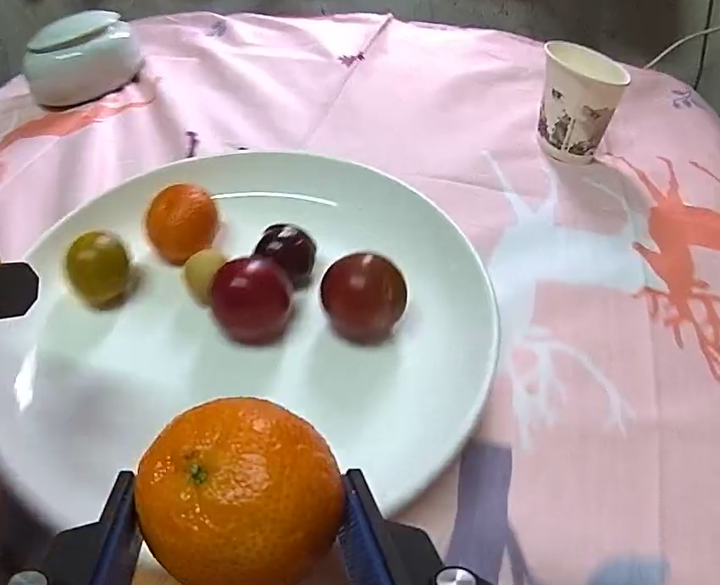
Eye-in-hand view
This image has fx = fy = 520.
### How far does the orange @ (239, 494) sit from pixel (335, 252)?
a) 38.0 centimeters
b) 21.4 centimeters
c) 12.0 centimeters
b

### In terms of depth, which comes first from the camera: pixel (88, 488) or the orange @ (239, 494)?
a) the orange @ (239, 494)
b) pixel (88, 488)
a

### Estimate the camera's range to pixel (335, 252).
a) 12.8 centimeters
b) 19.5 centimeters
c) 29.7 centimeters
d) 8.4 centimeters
c

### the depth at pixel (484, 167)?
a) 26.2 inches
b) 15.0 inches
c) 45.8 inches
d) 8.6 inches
b

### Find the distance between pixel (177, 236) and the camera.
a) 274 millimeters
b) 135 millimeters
a

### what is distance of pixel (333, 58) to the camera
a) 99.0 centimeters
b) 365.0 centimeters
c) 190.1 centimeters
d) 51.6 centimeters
d

